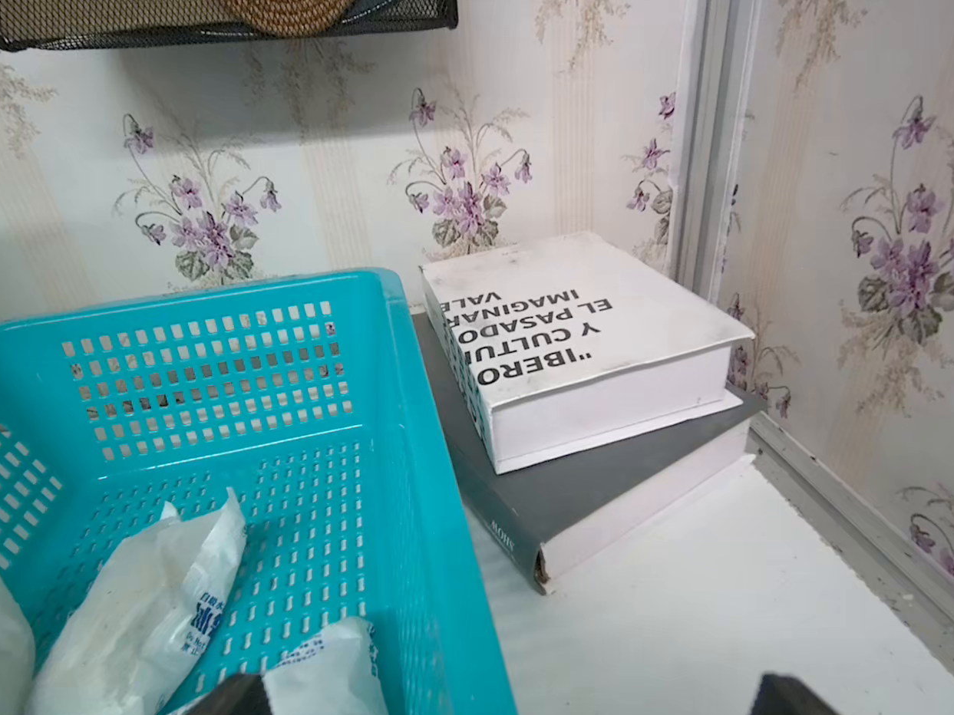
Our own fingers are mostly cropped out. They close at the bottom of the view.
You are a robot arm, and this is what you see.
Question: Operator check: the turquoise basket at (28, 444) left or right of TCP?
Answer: left

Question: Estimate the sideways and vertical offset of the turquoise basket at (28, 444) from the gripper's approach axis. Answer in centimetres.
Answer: left 28.9 centimetres, then down 7.0 centimetres

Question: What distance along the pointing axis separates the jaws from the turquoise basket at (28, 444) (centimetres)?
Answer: 20.5 centimetres

